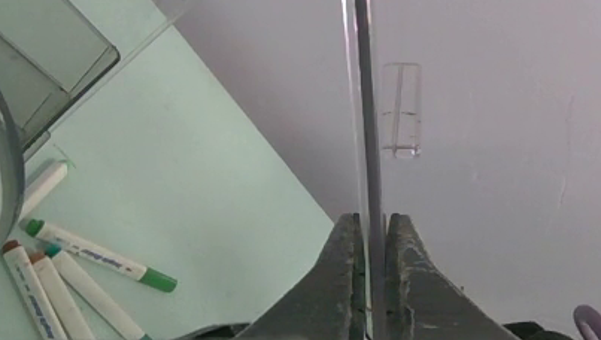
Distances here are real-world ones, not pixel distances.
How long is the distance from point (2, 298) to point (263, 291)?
242mm

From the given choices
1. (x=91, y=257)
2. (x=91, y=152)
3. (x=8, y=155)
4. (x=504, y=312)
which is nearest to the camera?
(x=8, y=155)

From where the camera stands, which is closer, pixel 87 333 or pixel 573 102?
pixel 87 333

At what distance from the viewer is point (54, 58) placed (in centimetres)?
39.0

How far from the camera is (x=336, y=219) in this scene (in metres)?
0.812

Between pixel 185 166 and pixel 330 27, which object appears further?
pixel 330 27

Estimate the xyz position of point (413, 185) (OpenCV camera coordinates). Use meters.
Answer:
(0.140, 0.019, 0.775)

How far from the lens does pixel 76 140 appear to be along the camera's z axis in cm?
55.4

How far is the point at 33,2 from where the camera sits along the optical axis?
379mm

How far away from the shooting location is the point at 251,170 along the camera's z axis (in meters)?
0.707

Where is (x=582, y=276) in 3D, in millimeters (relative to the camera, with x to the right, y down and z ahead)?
(345, 131, 750)

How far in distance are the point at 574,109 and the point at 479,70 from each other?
11.3cm

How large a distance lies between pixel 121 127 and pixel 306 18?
250 millimetres

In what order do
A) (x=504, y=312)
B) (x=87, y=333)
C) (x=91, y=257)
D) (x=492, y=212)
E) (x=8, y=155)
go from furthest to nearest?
(x=504, y=312)
(x=492, y=212)
(x=91, y=257)
(x=87, y=333)
(x=8, y=155)

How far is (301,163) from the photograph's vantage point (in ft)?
2.668

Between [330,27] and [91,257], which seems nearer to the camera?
[91,257]

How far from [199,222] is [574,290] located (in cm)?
46.8

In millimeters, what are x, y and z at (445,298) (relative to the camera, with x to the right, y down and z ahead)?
(21, 19, 91)

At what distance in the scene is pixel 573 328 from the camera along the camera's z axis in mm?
785

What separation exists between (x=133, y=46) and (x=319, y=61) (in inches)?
8.10

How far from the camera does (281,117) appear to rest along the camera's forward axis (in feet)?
2.607

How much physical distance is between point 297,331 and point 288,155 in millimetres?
735

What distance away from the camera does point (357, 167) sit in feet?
2.586
